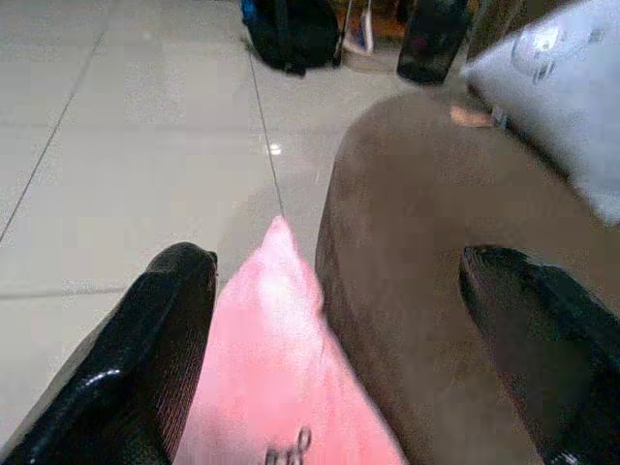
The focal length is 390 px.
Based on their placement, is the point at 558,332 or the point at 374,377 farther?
the point at 374,377

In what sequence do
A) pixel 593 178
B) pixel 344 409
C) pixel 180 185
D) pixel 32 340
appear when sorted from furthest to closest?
pixel 180 185 → pixel 32 340 → pixel 593 178 → pixel 344 409

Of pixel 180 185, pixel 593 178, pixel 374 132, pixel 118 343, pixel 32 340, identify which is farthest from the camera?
pixel 180 185

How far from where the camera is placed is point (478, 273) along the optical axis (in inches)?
3.79

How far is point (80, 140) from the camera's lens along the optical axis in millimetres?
987

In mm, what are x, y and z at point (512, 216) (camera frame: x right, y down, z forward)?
(188, -12, 365)

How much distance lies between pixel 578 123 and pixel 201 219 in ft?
2.290

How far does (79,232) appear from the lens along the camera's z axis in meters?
0.797

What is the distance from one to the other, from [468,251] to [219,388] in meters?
0.298

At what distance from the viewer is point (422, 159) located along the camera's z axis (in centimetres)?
42.7

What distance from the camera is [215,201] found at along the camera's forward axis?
35.71 inches

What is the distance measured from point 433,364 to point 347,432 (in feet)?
0.258

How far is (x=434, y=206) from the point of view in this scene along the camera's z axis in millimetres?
376

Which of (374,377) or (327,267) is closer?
(374,377)

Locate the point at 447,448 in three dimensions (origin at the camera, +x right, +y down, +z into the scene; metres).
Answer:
(0.089, 0.143, 0.256)

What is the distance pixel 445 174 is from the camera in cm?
40.7

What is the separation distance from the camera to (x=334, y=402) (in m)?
0.294

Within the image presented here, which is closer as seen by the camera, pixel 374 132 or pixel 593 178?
pixel 593 178

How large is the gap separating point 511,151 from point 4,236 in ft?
2.921

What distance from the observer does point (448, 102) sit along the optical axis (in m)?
0.541

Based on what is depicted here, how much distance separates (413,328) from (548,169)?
254 millimetres

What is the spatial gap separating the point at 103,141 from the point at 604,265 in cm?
105.3

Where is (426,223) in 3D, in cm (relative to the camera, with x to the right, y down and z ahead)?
(10.8, -0.5, 36.5)
